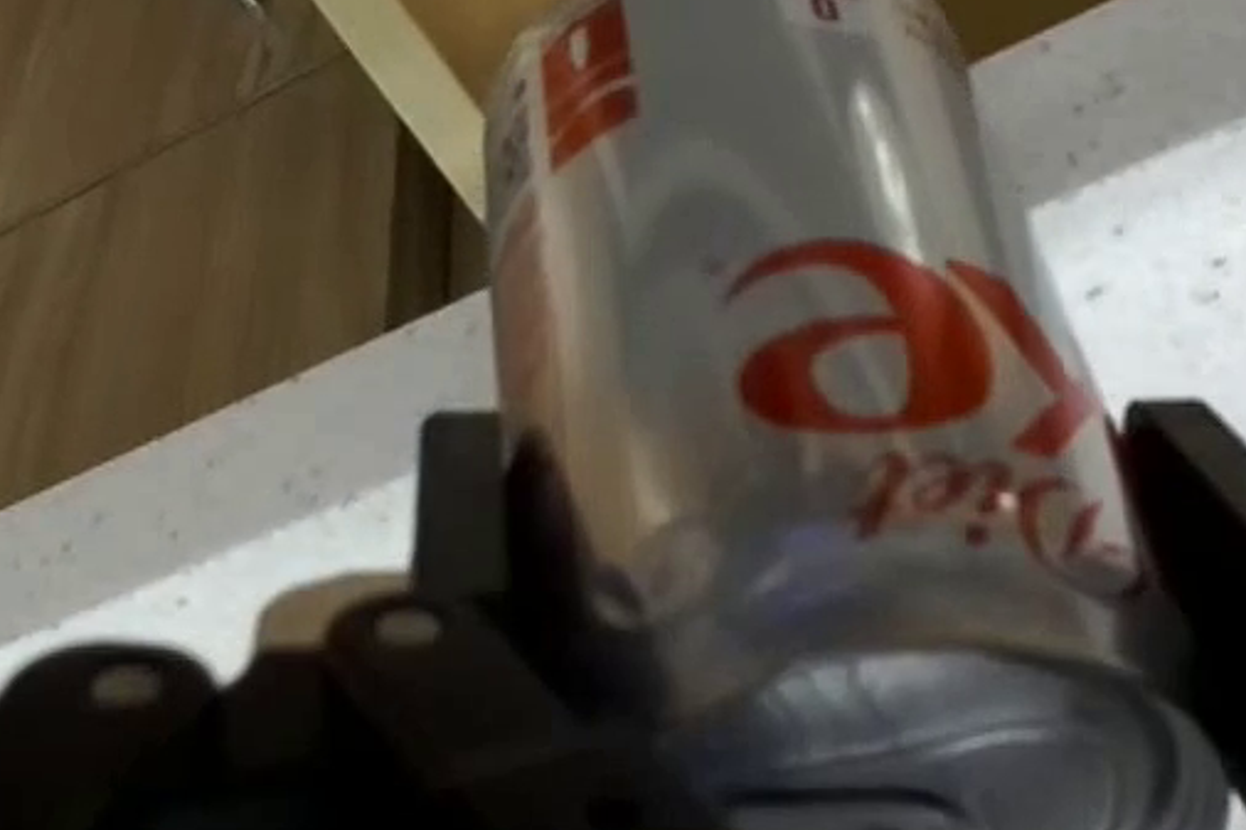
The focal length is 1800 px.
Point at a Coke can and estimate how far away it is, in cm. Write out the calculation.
Location: (796, 387)
Edges: (577, 532), (1081, 360)
Apparent size = √((1081 - 577)² + (532 - 360)²) = 533 px
True size ≈ 4.5 cm
Depth = focal length × true size / apparent size = 1800 × 4.5 / 533 = 15.2 cm
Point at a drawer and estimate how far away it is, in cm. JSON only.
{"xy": [183, 289], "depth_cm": 42.7}
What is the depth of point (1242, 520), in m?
0.142
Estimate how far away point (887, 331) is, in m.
0.145
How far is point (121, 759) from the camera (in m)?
0.109
